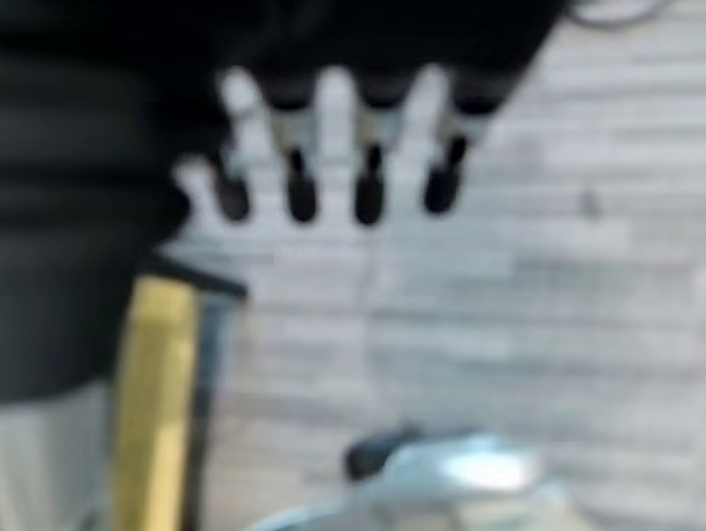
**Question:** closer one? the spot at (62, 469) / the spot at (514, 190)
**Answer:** The spot at (62, 469), by the look of it.

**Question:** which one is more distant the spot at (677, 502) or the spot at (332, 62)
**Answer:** That's the spot at (677, 502).

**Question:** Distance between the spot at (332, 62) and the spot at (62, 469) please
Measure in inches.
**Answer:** Around 5.7 inches, point to point.

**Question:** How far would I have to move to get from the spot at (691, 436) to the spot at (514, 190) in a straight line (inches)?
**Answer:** Approximately 14.5 inches.

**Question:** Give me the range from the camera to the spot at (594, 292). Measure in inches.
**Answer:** Around 24.1 inches.

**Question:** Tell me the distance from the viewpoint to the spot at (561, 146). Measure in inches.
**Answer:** 25.5 inches.

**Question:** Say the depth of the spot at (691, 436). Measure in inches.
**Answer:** Roughly 22.4 inches from the viewpoint.

